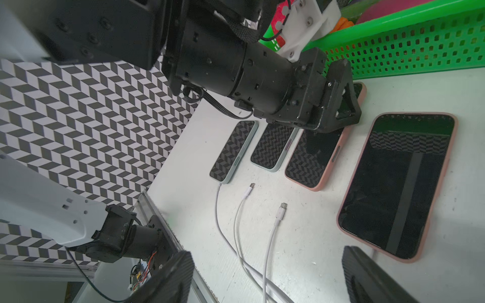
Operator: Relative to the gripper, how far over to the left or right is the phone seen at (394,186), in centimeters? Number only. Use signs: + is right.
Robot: +14.2
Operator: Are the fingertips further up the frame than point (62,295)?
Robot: yes
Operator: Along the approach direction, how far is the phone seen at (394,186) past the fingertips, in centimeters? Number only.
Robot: 8.0
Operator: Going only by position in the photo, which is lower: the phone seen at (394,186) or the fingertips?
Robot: the fingertips
